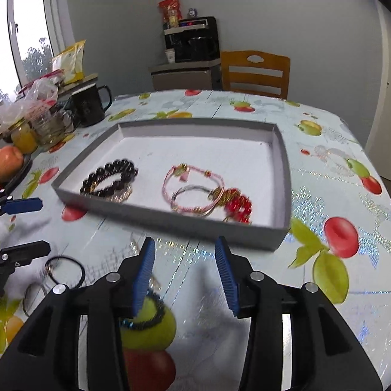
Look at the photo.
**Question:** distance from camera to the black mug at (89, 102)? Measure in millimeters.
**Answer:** The camera is 408 mm from the black mug at (89, 102).

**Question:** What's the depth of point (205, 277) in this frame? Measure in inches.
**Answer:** Around 5.8 in.

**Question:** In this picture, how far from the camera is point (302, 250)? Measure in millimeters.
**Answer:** The depth is 153 mm.

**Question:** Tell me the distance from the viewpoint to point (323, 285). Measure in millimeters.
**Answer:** Somewhere near 124 mm.

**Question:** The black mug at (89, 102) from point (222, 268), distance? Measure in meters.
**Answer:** approx 0.529 m

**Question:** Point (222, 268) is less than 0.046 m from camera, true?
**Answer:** No

